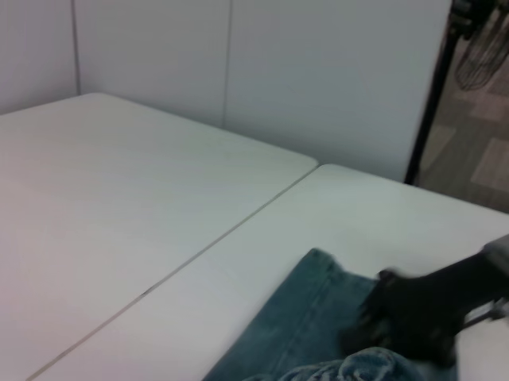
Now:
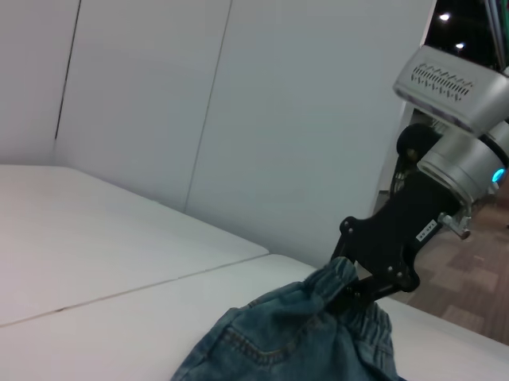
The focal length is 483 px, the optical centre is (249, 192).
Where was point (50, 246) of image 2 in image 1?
[114, 211]
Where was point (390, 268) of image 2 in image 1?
moved
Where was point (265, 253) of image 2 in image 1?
[314, 166]
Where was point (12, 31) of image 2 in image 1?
out of view
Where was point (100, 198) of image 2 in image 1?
[140, 130]
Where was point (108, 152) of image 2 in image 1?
[134, 72]
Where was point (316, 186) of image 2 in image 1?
[360, 87]
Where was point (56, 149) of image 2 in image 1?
[80, 74]
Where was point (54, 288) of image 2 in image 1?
[133, 267]
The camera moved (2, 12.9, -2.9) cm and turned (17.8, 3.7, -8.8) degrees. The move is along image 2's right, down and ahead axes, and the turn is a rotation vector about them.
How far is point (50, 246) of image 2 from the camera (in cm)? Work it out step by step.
Match in image 1: (114, 211)
Lens distortion: small
Without the rotation = (114, 211) rotated by (-17.8, -3.7, 8.8) degrees = (57, 344)
Disparity in y = 344 − 246 = 98 px
Pixels from centre = 344 − 192 = 152 px
Depth = (focal length × move down − pixels from centre × move ahead) / disparity = (483 × 12.9 − 152 × (-2.9)) / 98 = (6230.7 − (-440.8)) / 98 = 6671.5 / 98 = 68.1 cm
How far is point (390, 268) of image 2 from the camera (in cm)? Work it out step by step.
Match in image 1: it moved, so can't triangulate
Depth by eye ≈ 43.7 cm
